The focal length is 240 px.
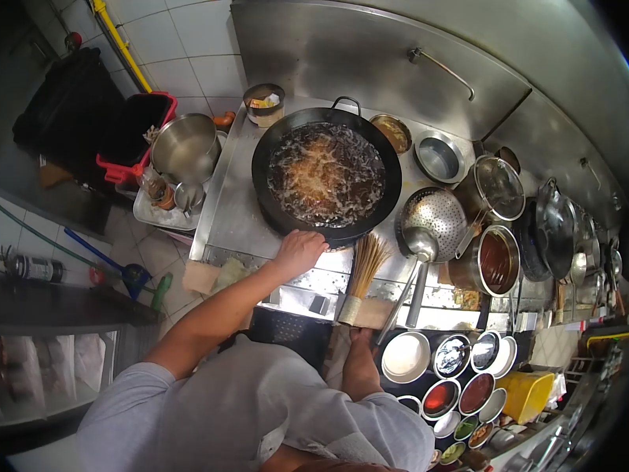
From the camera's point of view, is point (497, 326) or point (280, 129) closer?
point (280, 129)

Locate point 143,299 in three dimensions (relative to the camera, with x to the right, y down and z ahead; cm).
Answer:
(-109.8, 43.7, 125.0)

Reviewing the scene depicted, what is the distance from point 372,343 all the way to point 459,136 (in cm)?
98.2

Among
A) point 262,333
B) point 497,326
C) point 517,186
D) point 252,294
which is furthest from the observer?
point 262,333

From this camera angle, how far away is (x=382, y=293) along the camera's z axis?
0.781 metres

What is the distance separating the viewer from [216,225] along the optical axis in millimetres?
789

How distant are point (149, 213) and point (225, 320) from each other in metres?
0.694

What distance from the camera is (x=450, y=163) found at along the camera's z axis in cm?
90.6

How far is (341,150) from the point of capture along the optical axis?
2.418ft

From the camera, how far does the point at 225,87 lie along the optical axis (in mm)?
975

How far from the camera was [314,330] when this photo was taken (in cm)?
139.0

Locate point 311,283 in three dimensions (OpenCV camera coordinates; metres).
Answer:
(-0.008, 0.154, 0.784)

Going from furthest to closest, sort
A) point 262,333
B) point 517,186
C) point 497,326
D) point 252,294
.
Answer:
point 262,333 → point 497,326 → point 517,186 → point 252,294

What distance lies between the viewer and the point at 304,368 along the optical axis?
16.48 inches

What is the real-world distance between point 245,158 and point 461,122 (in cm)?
99.5

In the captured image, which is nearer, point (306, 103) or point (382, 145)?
point (382, 145)

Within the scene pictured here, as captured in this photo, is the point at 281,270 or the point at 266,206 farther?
the point at 266,206

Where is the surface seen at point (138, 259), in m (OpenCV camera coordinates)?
(-1.209, 0.183, 1.341)

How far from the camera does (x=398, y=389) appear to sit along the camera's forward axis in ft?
2.118

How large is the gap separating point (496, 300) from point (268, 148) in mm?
1057

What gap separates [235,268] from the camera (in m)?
0.694

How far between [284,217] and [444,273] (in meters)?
0.617

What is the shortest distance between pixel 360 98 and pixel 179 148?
2.879 feet
